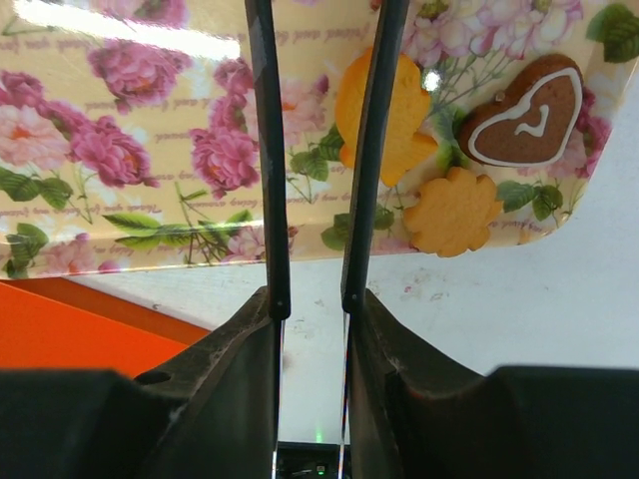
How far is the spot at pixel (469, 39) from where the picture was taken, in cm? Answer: About 15.7 cm from the camera.
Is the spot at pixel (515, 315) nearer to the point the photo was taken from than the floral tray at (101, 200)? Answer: no
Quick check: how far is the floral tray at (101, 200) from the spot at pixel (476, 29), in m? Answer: I get 0.174 m.
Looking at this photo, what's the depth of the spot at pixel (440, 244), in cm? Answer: The spot at pixel (440, 244) sits about 20.2 cm away.
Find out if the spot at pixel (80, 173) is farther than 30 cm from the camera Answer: no
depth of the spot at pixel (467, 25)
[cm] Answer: The camera is 15.4 cm from the spot at pixel (467, 25).
